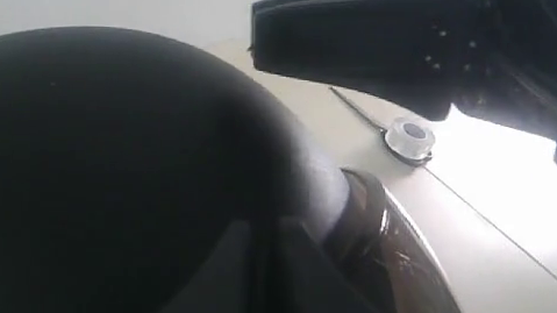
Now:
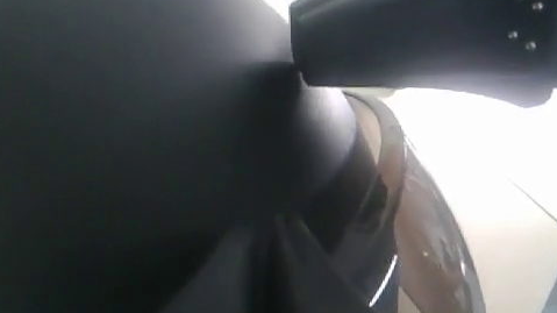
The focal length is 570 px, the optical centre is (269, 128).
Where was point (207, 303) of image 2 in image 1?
on the gripper
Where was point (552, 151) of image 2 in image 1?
out of view
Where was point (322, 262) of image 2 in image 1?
on the gripper
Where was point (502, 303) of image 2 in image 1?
out of view
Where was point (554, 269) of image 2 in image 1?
out of view
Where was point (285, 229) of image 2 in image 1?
on the gripper
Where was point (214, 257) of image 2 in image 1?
on the gripper
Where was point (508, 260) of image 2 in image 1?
out of view
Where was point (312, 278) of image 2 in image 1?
on the gripper
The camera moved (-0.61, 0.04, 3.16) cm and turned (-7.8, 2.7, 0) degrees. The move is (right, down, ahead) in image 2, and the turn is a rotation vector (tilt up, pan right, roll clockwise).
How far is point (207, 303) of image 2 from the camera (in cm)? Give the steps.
In image 1: it moves with the camera, so can't triangulate
Estimated depth ≈ 8.1 cm
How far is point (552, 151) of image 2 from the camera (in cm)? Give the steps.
In image 1: out of view, so can't triangulate
Estimated depth ≈ 90.8 cm
